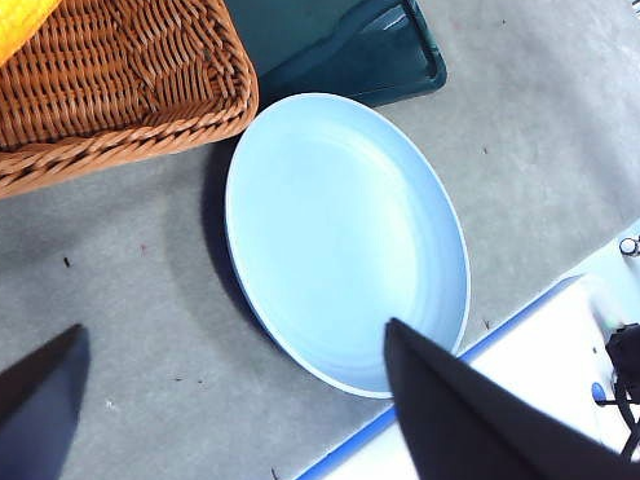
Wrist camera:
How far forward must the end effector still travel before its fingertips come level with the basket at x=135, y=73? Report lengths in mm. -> 248 millimeters
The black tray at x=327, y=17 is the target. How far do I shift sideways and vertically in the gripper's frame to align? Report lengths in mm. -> 71 millimeters right, 40 millimeters up
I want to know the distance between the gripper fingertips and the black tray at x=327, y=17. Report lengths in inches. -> 16 inches
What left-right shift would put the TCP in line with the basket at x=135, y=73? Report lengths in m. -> 0.06 meters left
